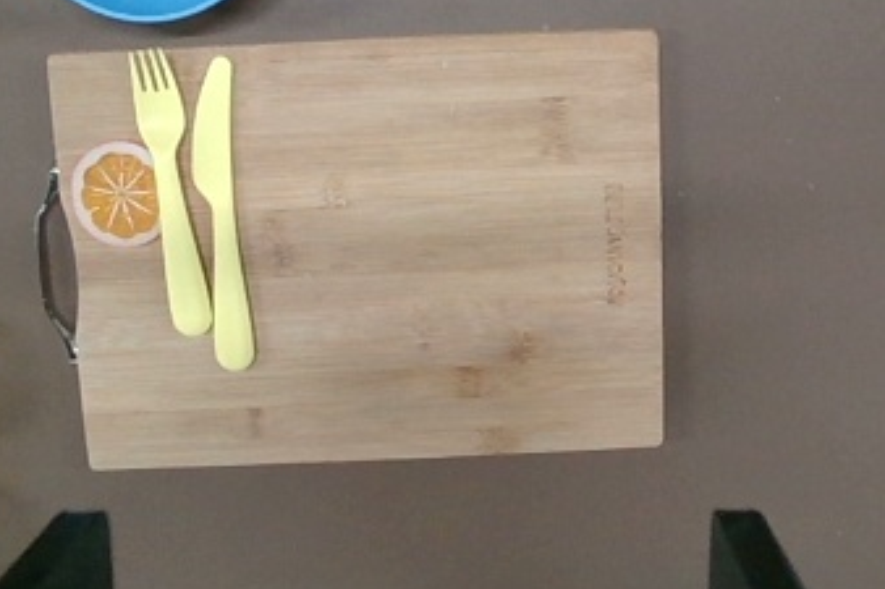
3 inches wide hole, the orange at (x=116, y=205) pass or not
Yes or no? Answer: yes
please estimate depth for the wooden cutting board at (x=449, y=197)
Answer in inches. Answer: 21.9 inches
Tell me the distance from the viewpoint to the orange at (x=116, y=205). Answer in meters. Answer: 0.553 meters
